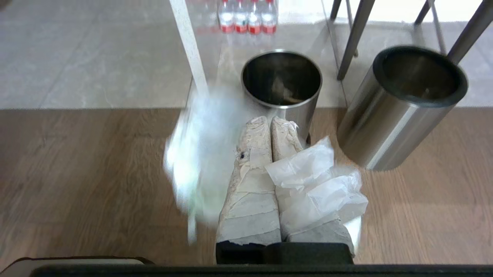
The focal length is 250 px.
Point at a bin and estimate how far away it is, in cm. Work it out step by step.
Location: (413, 87)
Edge pixels: (365, 76), (427, 134)
Size in the image = sqrt((427 - 365)^2 + (134 - 76)^2) = 85 px
Actual size ≈ 21.7 cm
Distance from the camera = focal length * actual size / size in the image = 250 * 21.7 / 85 = 63.8 cm
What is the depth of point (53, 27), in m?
1.320
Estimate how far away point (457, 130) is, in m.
0.857
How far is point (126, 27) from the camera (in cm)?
128.6
